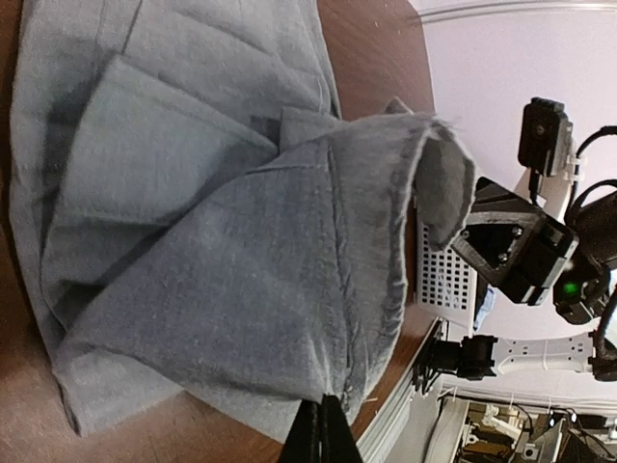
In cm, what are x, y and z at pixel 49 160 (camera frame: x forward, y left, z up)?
(9.1, 10.0, 3.0)

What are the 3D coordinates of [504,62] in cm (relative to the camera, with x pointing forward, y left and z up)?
(59.8, -44.3, 42.2)

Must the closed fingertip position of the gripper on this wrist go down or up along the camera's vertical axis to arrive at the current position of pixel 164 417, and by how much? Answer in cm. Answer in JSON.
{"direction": "down", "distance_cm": 4.2}

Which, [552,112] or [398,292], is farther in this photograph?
[552,112]

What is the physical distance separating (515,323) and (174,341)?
0.81 metres

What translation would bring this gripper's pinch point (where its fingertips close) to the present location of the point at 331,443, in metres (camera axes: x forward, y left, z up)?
(-0.027, -0.002, 0.006)

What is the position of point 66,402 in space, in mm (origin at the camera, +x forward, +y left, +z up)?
(100, 108, -70)

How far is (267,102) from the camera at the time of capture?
182 millimetres

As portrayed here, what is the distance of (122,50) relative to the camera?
10.6cm

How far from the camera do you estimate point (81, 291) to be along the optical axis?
0.346 feet

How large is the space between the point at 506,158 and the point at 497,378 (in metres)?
0.56

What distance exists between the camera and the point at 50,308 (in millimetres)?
95

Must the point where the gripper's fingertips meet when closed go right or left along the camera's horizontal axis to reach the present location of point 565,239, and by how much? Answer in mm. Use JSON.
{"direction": "right", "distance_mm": 175}

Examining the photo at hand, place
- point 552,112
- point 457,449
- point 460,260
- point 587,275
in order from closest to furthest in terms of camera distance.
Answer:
point 552,112 < point 587,275 < point 460,260 < point 457,449

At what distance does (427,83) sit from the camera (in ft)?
1.98

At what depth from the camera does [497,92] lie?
62.6 centimetres

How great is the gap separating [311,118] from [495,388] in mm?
861

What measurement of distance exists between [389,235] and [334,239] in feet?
0.08

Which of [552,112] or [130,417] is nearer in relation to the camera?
[130,417]

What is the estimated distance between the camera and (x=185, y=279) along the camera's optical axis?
121mm

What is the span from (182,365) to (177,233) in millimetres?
54

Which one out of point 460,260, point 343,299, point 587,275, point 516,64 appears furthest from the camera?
point 516,64

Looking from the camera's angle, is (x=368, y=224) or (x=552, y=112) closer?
(x=368, y=224)

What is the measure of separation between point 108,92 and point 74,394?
124mm

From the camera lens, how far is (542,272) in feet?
0.64

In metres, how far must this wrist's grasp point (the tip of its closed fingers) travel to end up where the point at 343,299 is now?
0.05

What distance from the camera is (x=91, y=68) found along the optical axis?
0.10 meters
